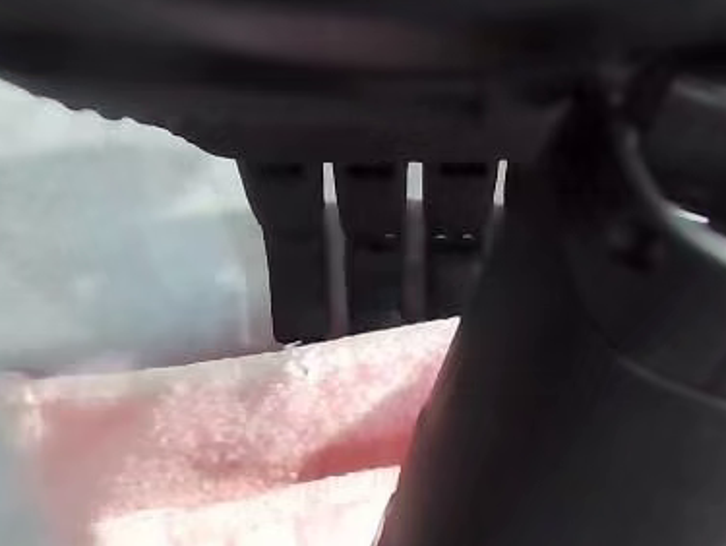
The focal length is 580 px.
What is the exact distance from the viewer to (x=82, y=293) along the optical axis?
20.2 cm

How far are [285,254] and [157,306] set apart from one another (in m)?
0.072

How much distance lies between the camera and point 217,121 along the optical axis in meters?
0.065

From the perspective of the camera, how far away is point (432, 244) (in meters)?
0.146

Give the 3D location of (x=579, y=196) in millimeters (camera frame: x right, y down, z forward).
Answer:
(20, -7, 52)

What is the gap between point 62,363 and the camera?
212 mm

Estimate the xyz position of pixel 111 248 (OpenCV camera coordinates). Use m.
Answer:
(-0.078, -0.007, 0.195)

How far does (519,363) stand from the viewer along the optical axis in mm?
60

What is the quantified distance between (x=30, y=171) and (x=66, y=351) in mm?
61

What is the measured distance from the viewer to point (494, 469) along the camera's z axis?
6.4 centimetres

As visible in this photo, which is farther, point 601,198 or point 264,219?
point 264,219

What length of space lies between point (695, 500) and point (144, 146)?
171mm

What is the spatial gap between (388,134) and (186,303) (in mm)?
150

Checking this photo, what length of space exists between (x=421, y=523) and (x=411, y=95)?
0.180ft

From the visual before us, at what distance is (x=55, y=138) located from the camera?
185 millimetres

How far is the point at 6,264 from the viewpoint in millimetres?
202

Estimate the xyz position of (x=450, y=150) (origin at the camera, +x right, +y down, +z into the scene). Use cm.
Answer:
(1.0, -1.4, 6.4)

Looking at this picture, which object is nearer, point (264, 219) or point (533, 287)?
point (533, 287)

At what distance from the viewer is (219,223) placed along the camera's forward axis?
7.34 inches
